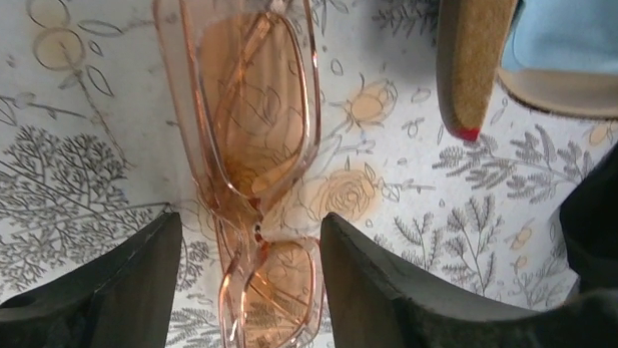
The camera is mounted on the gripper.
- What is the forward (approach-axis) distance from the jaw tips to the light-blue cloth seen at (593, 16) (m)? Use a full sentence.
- Along the gripper's pointing direction, the light-blue cloth seen at (593, 16) lies ahead of the fingertips by 0.053 metres.
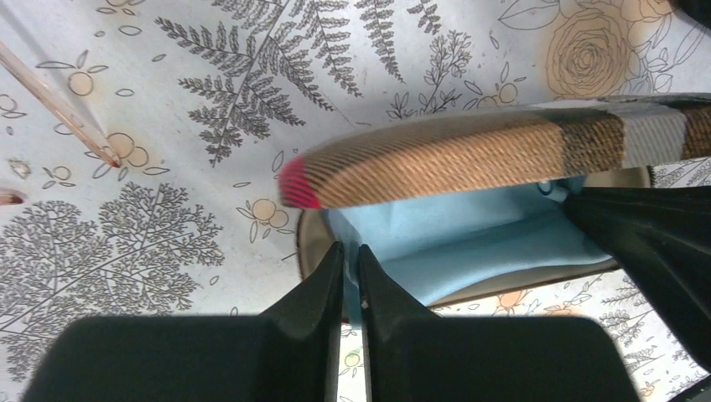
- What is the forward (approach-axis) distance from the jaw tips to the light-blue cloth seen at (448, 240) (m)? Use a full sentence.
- Along the gripper's pointing direction, the light-blue cloth seen at (448, 240) lies ahead of the fingertips by 0.011 metres.
